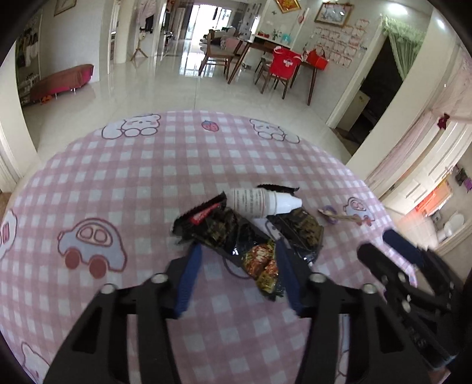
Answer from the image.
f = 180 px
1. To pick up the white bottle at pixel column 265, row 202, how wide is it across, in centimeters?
2.3
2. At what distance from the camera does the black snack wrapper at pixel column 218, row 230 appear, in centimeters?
12.2
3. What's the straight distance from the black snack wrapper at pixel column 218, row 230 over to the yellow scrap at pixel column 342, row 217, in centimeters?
14.8
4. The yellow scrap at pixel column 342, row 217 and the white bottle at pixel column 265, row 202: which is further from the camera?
yellow scrap
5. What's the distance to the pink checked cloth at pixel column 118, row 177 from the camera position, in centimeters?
14.0
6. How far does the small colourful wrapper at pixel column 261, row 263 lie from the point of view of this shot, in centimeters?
12.0
